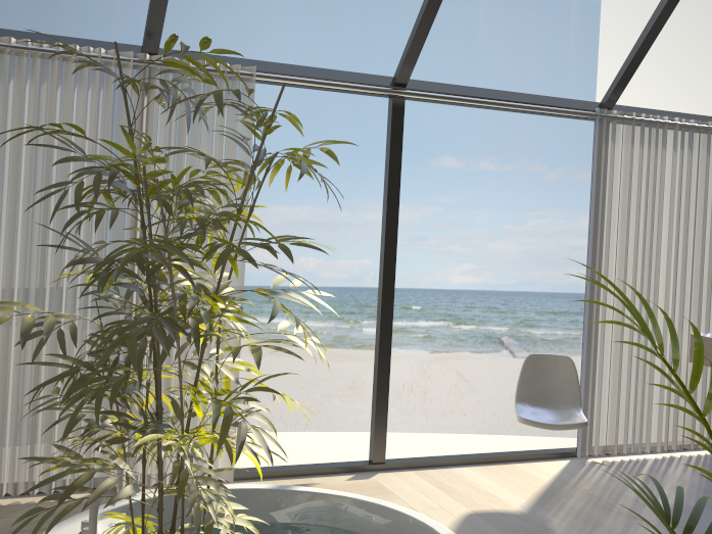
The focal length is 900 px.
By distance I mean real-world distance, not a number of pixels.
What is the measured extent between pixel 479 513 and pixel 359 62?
11911 mm

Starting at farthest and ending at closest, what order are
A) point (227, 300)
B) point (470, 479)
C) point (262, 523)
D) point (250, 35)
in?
point (250, 35) > point (470, 479) > point (262, 523) > point (227, 300)

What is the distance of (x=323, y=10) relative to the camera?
1516 centimetres

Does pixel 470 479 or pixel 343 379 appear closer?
pixel 470 479

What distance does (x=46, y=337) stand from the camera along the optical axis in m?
1.89

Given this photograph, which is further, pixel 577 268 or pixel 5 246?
pixel 577 268

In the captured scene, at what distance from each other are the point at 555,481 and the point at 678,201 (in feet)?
6.21

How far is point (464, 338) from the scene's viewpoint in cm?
1583

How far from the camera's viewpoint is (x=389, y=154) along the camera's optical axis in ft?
16.1

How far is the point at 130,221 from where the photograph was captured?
434cm

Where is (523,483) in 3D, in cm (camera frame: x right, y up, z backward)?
(90, -116, -489)

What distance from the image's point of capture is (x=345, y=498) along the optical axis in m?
4.02

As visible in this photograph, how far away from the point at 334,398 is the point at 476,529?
11.6m

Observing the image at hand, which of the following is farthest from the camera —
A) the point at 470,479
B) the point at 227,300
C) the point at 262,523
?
the point at 470,479

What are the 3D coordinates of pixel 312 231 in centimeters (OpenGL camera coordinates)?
(-74, 61, -1538)

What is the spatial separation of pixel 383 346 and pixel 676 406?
3.62 meters

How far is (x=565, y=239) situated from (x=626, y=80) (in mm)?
10784

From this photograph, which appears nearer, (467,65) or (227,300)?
(227,300)

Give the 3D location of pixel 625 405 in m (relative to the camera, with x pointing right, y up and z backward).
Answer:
(1.63, -0.84, -5.46)

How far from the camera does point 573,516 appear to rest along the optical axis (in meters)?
4.38

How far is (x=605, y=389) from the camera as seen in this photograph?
5405 mm

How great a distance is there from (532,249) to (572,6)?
14.3 ft

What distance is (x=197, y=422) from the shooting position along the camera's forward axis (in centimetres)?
452
